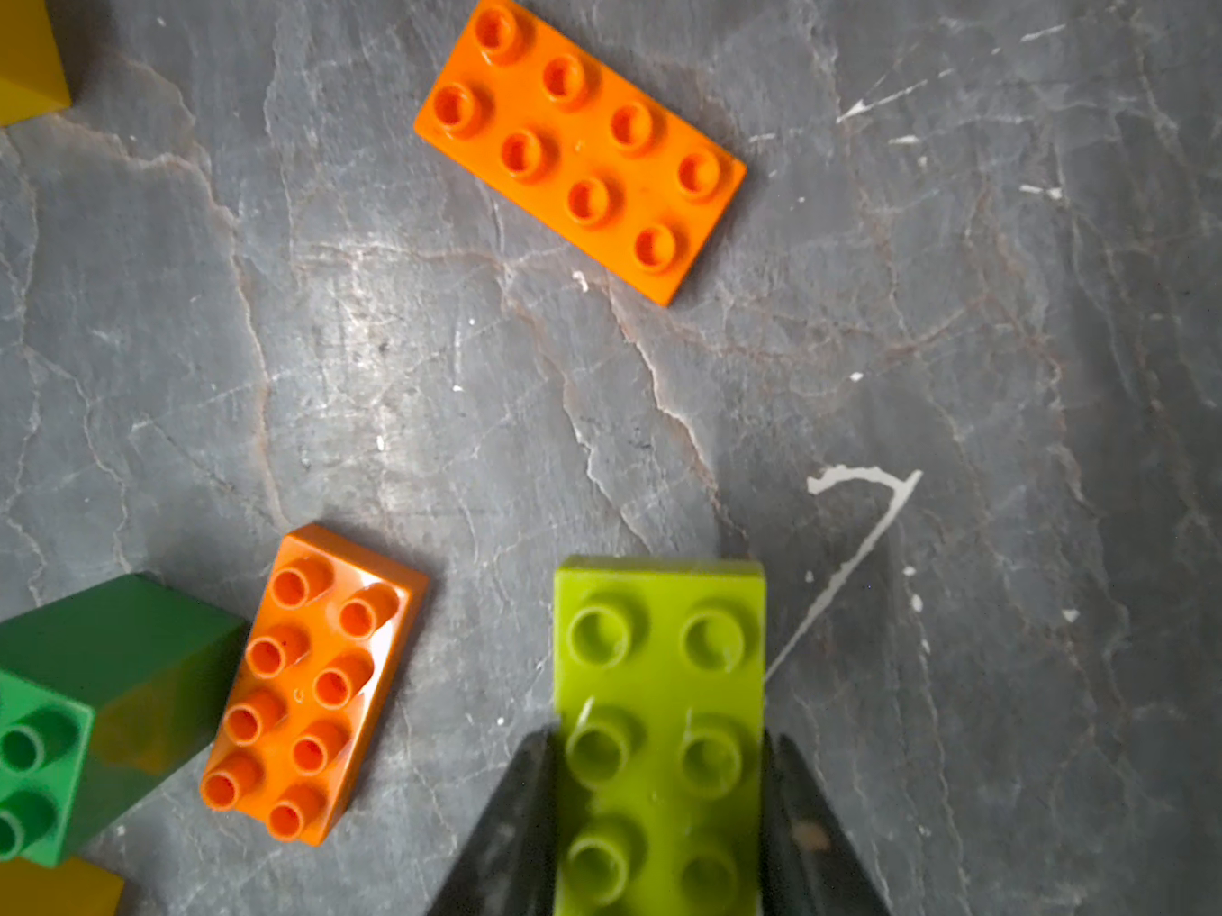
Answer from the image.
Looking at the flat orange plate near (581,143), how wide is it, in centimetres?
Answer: I'd say 3.2 cm.
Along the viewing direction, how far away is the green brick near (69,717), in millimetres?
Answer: It's about 111 mm away.
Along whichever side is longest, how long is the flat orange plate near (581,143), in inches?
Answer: About 2.5 in, I think.
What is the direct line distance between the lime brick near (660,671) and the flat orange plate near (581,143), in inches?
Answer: 3.7 in
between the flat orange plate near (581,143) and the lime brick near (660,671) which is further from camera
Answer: I think the flat orange plate.
